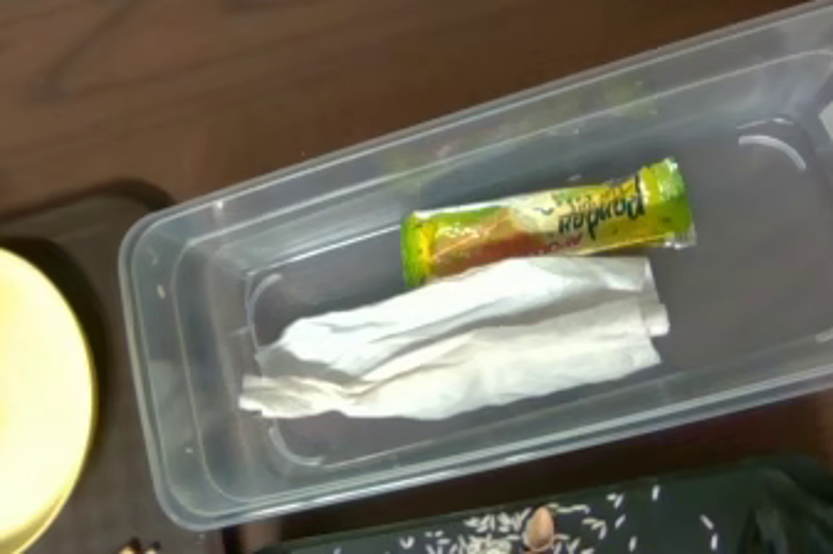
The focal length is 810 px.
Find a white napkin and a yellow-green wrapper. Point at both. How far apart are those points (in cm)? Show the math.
White napkin: pixel (530, 327), depth ≈ 35.8 cm
Yellow-green wrapper: pixel (629, 211), depth ≈ 36.3 cm
Gap in the image plane ≈ 7.0 cm
Depth gap = 36.3 − 35.8 = 0.5 cm
Total distance = √(gap in the image plane² + depth gap²) = √(7.0² + 0.5²) = 7.0 cm
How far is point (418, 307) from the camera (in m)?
0.373
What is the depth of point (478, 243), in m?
0.373
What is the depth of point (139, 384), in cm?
33.9
